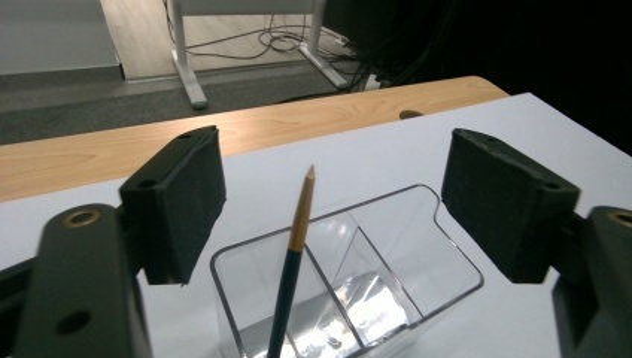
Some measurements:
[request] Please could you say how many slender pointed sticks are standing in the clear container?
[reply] Just one
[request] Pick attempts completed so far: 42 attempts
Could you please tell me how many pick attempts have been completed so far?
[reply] 42 attempts
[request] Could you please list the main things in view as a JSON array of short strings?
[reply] ["clear divided container", "slender stick with a pointed tan tip", "gripper fingers", "white surface", "cables", "white metal legs", "floor"]
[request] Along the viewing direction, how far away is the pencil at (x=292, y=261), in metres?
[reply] 0.15
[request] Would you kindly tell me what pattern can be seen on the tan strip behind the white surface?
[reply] Wood grain
